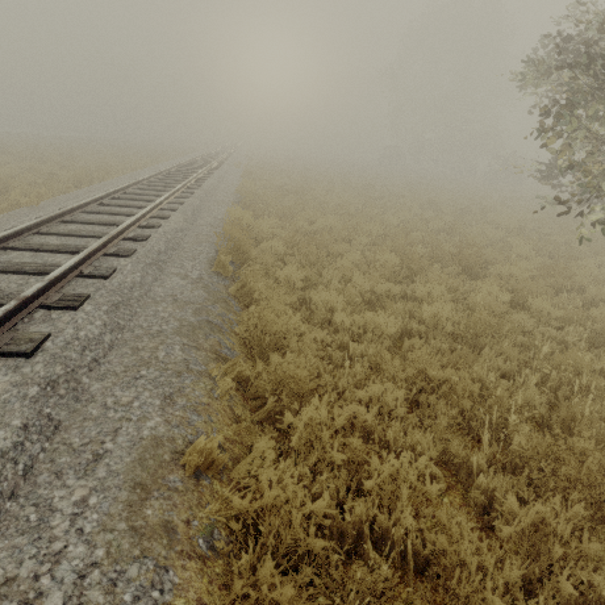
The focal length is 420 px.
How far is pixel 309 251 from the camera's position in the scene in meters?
9.56

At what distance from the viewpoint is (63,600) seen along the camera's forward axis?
2.27 meters

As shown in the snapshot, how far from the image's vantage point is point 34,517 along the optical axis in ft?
8.69

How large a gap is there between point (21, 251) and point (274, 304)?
418 centimetres

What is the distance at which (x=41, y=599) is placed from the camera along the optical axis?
2256mm

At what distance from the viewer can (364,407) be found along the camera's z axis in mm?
4496

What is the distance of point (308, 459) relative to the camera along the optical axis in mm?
3767

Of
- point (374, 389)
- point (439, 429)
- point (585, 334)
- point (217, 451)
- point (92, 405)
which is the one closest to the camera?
point (217, 451)

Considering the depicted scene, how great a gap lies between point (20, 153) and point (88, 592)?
992 inches

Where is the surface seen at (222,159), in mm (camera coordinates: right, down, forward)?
(-5794, -10482, 29596)

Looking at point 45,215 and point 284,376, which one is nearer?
point 284,376

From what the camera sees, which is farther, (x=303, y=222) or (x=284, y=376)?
(x=303, y=222)

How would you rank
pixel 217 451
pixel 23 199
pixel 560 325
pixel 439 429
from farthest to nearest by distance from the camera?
pixel 23 199 → pixel 560 325 → pixel 439 429 → pixel 217 451

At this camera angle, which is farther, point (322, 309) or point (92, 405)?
point (322, 309)

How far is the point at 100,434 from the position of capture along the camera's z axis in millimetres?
3338

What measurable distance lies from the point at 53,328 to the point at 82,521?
2.46 m

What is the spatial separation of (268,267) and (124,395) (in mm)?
4571

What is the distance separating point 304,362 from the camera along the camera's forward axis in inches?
195

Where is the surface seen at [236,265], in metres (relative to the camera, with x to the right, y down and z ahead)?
(-1.30, -0.77, 8.19)

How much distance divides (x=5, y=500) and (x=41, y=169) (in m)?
18.0

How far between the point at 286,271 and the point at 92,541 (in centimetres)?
536

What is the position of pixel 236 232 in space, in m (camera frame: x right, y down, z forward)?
(-1.27, -1.38, 7.91)

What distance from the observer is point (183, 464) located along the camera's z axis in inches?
129
